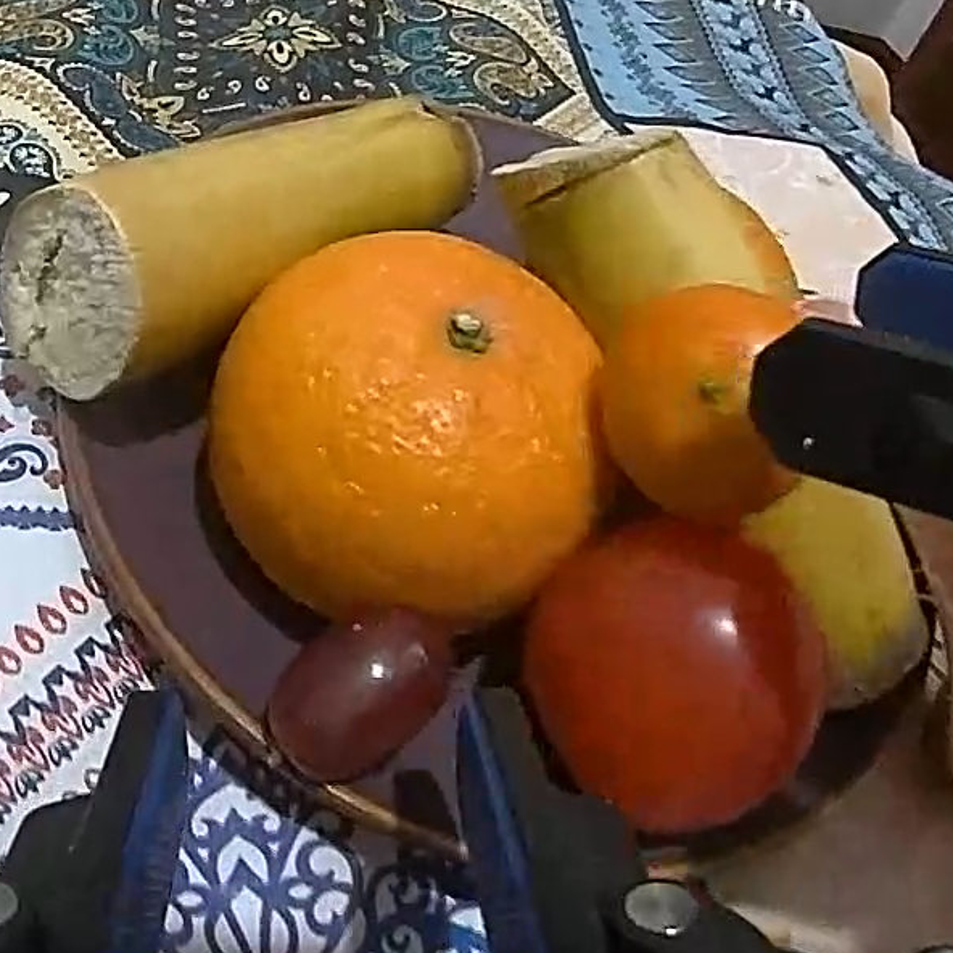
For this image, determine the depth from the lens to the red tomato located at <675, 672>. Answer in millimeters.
It's 128mm away.
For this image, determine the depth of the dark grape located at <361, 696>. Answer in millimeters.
It's 133mm away.
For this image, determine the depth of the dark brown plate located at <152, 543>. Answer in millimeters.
It's 154mm away.
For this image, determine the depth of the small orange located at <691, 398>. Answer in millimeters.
It's 127mm away.
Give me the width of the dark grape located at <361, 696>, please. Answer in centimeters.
Just about 2.8cm.
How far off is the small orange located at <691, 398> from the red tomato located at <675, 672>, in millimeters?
37mm or so.
